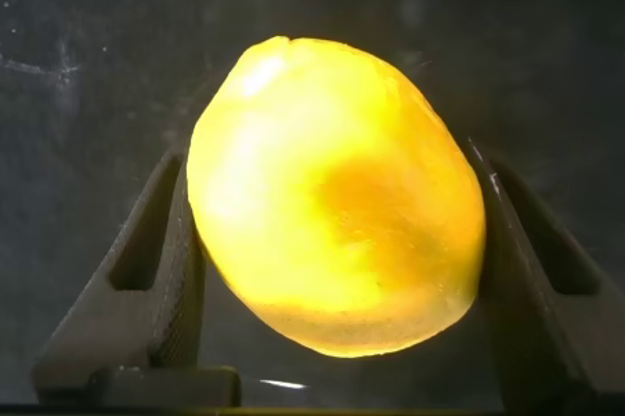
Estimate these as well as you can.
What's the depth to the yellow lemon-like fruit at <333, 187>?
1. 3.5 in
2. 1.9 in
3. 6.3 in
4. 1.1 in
1
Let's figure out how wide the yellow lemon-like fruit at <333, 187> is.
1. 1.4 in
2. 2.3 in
2
